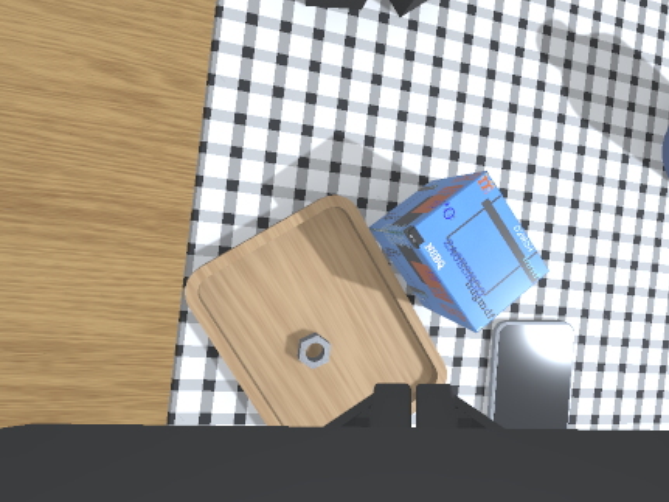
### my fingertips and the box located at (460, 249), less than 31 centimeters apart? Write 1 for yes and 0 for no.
1

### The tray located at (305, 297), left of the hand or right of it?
Left, as far as I can tell.

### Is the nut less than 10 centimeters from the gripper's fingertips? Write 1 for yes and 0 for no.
0

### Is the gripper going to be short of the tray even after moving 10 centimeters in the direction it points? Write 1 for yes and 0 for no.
1

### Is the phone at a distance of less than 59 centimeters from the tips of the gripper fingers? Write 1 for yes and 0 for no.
1

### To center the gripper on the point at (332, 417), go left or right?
For the point at (332, 417), it's left.

